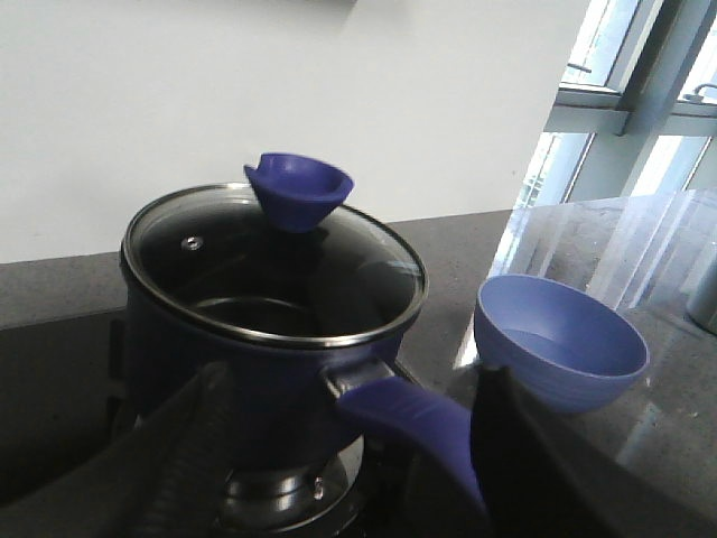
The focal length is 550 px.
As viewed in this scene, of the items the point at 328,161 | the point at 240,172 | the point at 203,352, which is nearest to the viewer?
the point at 203,352

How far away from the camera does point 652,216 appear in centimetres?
102.1

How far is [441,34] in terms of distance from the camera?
63.6 cm

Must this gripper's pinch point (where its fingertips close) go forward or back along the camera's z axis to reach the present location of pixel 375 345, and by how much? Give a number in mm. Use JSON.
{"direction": "forward", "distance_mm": 146}

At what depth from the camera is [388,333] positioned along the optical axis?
10.41 inches

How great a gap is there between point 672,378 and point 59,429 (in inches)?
21.88

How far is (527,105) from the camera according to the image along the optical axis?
78.9cm

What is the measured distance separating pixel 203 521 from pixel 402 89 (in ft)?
1.97

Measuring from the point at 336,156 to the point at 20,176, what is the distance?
0.31m

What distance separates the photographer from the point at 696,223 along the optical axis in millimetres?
1045

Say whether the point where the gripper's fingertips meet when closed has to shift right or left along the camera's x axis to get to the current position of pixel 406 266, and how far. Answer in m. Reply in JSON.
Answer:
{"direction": "right", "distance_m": 0.028}

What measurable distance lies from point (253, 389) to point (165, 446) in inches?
7.19

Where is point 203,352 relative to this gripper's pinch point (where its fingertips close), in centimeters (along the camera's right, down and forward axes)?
(-7.0, 1.5, 13.5)

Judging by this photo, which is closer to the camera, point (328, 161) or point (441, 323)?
point (441, 323)

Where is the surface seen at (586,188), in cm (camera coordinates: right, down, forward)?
(64.0, -16.3, 156.4)

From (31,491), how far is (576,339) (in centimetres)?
45.7

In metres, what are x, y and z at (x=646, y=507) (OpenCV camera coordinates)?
(0.036, 0.032, 0.069)

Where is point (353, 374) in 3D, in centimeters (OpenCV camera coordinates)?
(-0.3, 5.9, 25.4)

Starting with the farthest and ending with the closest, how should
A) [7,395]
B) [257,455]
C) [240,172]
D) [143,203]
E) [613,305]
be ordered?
[613,305]
[240,172]
[143,203]
[7,395]
[257,455]

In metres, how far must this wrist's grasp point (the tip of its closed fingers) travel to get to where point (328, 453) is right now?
0.19

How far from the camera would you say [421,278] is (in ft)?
1.03

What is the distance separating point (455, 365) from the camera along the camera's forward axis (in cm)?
50.5

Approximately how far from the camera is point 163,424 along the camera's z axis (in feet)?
0.28

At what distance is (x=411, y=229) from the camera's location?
0.73m

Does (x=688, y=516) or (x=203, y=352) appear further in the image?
(x=203, y=352)

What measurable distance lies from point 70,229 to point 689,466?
57.3 cm

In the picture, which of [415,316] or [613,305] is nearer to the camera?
[415,316]
